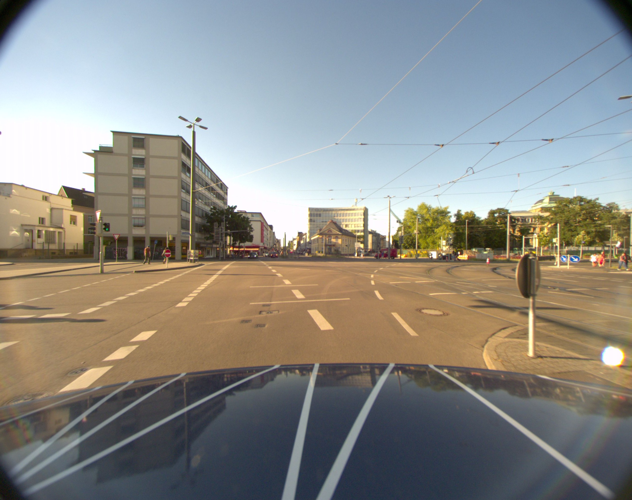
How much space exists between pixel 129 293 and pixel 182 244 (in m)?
34.0

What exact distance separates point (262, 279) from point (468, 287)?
1011 cm

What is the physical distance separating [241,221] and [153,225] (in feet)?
52.4

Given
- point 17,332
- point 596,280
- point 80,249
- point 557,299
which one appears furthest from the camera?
point 80,249

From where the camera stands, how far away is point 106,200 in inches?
1326

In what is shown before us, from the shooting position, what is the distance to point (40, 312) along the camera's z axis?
6.13m

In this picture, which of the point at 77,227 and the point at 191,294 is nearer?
the point at 191,294

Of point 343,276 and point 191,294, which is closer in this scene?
point 191,294

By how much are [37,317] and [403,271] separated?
745 inches

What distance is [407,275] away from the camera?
15.1 m

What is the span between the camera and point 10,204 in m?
33.3

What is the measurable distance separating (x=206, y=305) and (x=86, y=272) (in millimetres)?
14576

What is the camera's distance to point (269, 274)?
14.5 meters

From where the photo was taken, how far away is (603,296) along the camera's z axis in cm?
845

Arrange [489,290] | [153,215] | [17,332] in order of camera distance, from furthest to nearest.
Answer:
[153,215] > [489,290] > [17,332]

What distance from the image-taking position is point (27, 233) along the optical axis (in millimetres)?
35497

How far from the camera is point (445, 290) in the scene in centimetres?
936

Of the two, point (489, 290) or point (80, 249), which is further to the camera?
point (80, 249)

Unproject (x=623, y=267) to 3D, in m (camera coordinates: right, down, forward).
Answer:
(28.13, 1.36, 20.42)

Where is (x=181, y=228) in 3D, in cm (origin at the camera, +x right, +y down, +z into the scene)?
(-2162, -380, 3537)

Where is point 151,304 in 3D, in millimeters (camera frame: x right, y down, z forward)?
(-5141, 1622, 6898)

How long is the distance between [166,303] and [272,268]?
12338mm

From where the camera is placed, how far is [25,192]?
3546 centimetres
